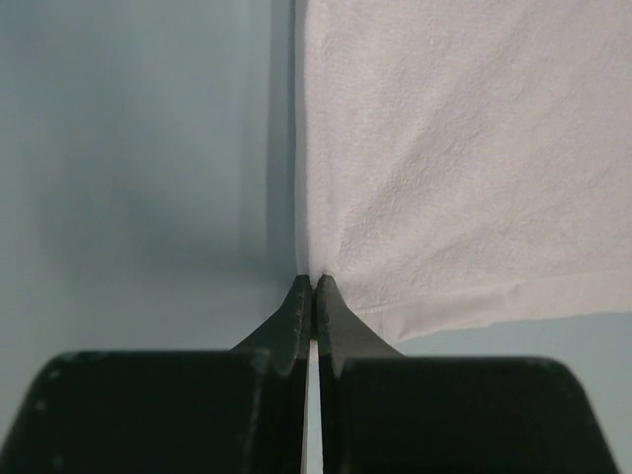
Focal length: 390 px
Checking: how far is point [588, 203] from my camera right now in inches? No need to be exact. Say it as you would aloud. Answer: seven inches
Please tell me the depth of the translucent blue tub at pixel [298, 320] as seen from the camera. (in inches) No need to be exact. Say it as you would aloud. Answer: translucent blue tub not visible
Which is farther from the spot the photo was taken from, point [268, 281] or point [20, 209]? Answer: point [268, 281]
